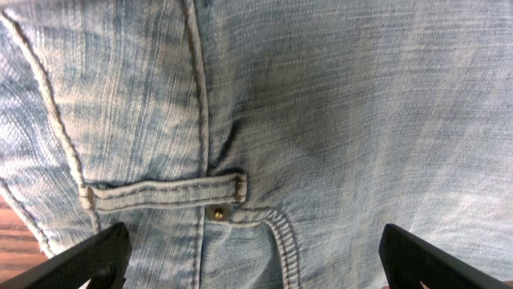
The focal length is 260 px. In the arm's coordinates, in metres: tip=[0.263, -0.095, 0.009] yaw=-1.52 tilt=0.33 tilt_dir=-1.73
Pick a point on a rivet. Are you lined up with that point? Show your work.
Rivet: at (217, 213)
Spot straight below the gripper: (238, 199)
Offset right in the picture ≈ -0.010 m
Offset up in the picture ≈ -0.006 m
Picture right, in the arm's axes = (cos(yaw), sin(yaw)) = (cos(-1.52), sin(-1.52)) = (0.051, -0.999)
Picture up, in the arm's axes = (-sin(yaw), cos(yaw)) = (0.999, 0.051)
Move = offset right * picture right + offset up * picture up = -0.010 * (0.051, -0.999) + (-0.006) * (0.999, 0.051) = (-0.007, 0.010) m
Target = tip + move = (0.263, -0.095) + (-0.007, 0.010) = (0.256, -0.085) m
Length of the move = sqrt((-0.007)^2 + 0.010^2) = 0.012 m
Lined up (within 0.02 m)? 0.012 < 0.02, so yes
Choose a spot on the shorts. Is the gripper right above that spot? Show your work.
Shorts: at (321, 120)
Spot straight below the gripper: (238, 199)
Offset right in the picture ≈ 0.036 m
Offset up in the picture ≈ 0.032 m
Picture right, in the arm's axes = (cos(yaw), sin(yaw)) = (cos(-1.52), sin(-1.52)) = (0.051, -0.999)
Picture up, in the arm's axes = (-sin(yaw), cos(yaw)) = (0.999, 0.051)
Move = offset right * picture right + offset up * picture up = 0.036 * (0.051, -0.999) + 0.032 * (0.999, 0.051) = (0.034, -0.034) m
Target = tip + move = (0.263, -0.095) + (0.034, -0.034) = (0.297, -0.129) m
Length of the move = sqrt(0.034^2 + (-0.034)^2) = 0.048 m
Lined up (within 0.02 m)? 0.048 >= 0.02, so no
